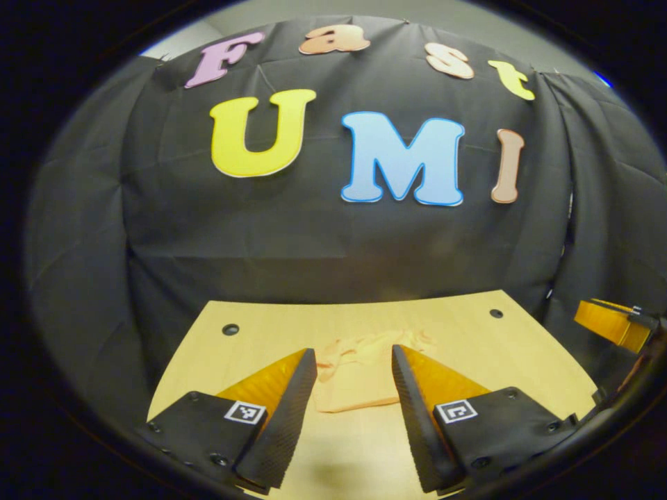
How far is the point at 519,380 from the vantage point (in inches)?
12.83

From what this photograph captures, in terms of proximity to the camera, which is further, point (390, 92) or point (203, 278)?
point (203, 278)

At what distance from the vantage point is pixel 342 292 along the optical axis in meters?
0.726

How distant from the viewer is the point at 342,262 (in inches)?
27.34

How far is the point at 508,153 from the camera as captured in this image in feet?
1.712

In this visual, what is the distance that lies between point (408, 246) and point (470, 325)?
0.376m

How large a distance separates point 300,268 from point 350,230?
8.36 inches

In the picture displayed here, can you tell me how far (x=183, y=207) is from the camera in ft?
2.188

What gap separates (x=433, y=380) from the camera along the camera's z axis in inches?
3.66

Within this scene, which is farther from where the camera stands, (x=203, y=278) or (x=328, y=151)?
(x=203, y=278)

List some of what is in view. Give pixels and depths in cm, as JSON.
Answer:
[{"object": "table", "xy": [521, 347], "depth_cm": 43.7}]

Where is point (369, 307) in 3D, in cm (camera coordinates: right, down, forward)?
(12.3, 23.0, 74.4)

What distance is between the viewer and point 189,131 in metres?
0.575

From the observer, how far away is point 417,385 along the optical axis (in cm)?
9.2

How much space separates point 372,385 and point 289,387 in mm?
446

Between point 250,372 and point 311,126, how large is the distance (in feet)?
2.646

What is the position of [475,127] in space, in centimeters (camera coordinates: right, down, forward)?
(45.2, -46.9, 51.5)
